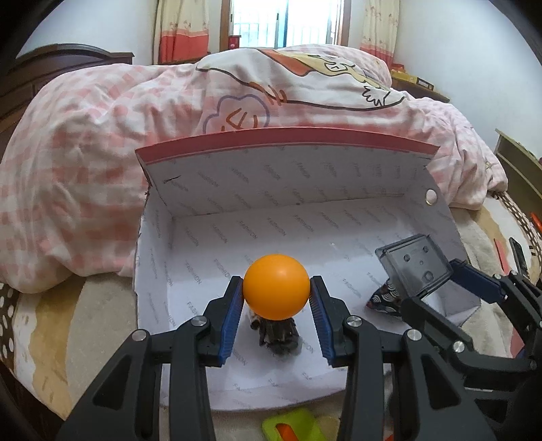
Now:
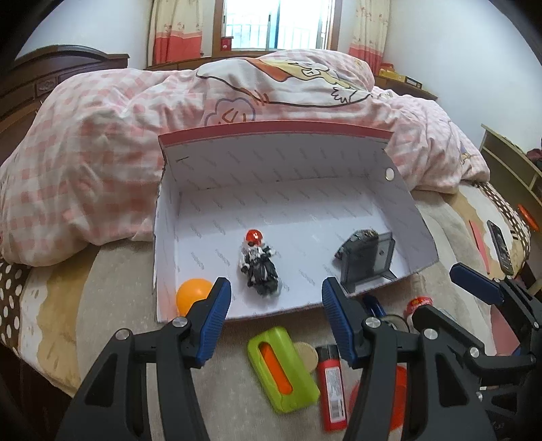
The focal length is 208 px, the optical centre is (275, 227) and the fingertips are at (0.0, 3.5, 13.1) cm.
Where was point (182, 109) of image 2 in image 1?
[174, 109]
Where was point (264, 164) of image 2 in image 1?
[281, 183]
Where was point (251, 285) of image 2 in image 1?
[264, 344]
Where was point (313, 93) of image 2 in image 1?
[340, 91]
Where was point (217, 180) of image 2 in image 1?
[220, 203]
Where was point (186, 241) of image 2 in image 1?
[181, 286]
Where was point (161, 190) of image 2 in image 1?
[145, 218]
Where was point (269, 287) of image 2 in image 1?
[288, 347]
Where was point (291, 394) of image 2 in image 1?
out of view
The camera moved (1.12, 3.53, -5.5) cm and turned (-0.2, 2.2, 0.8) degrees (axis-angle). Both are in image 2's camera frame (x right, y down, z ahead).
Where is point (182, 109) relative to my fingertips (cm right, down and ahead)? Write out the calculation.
Same point in image 1: (174, 109)
Lens distortion: too large to triangulate
Depth by eye ≈ 21.6 cm
Right of the camera ≈ -12.0 cm
Down from the camera ≈ -15.1 cm
From the fingertips = (right, down, depth) − fingertips = (-12.0, -15.1, 21.6) − (0.0, 3.5, 13.1) = (-12.0, -18.6, 8.5) cm
Between the fingers? no
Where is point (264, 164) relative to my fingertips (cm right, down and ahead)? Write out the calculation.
Same point in image 1: (281, 183)
Lens distortion: too large to triangulate
Depth by eye ≈ 23.9 cm
Right of the camera ≈ -1.3 cm
Down from the camera ≈ -7.4 cm
From the fingertips = (right, down, depth) − fingertips = (-1.3, -7.4, 23.9) − (0.0, 3.5, 13.1) = (-1.3, -10.9, 10.8) cm
Between the fingers? no
